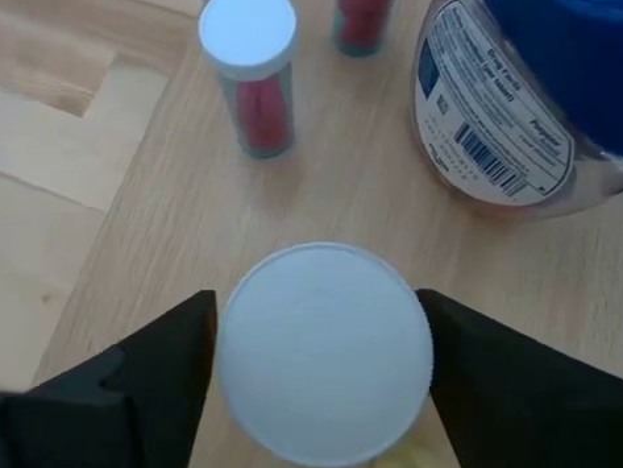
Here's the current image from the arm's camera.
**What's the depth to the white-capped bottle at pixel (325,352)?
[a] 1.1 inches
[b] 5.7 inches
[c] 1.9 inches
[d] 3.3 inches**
[d]

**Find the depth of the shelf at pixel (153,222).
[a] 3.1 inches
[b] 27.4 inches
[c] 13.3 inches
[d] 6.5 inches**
[d]

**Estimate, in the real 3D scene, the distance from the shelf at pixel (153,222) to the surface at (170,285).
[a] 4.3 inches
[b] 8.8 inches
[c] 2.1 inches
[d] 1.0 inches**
[d]

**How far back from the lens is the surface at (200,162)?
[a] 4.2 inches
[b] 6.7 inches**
[b]

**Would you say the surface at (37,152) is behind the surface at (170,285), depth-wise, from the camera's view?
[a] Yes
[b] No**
[a]

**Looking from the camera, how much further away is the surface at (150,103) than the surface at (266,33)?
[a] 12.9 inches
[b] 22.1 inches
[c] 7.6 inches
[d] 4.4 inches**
[d]

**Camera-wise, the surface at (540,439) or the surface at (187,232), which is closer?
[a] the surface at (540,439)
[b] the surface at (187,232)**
[a]

